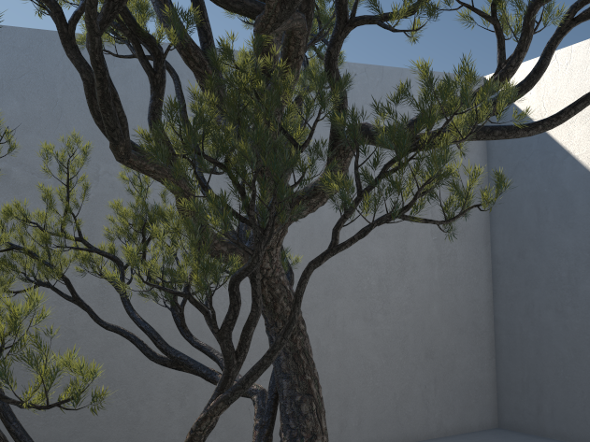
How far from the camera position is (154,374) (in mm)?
5143

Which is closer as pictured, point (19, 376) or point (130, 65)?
point (19, 376)

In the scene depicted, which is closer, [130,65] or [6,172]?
[6,172]

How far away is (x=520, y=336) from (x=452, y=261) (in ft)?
2.52

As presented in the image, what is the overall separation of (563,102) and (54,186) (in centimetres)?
339

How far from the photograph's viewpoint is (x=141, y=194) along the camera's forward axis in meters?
2.94

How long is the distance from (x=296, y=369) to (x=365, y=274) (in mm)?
3521

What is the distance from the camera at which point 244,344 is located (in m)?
1.88

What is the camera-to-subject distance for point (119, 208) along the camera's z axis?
2868 millimetres

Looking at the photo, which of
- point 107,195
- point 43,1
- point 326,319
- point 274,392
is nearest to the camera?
point 43,1

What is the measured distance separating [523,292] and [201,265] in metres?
4.67

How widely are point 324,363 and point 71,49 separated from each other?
158 inches

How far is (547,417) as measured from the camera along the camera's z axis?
580 cm

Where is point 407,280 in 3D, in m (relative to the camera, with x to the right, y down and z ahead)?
(0.82, 0.44, 6.01)

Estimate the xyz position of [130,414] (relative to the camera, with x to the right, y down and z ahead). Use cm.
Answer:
(-100, 118, 506)

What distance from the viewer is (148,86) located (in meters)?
5.28

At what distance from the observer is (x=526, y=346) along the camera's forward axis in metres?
6.00

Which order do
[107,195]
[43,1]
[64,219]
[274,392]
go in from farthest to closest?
1. [107,195]
2. [64,219]
3. [274,392]
4. [43,1]

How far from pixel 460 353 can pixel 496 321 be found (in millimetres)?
405

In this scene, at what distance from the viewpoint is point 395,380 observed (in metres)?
5.90

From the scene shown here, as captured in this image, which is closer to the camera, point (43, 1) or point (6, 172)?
point (43, 1)

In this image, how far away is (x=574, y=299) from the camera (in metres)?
5.57

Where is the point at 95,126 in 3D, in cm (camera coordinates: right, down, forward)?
(-118, -56, 512)
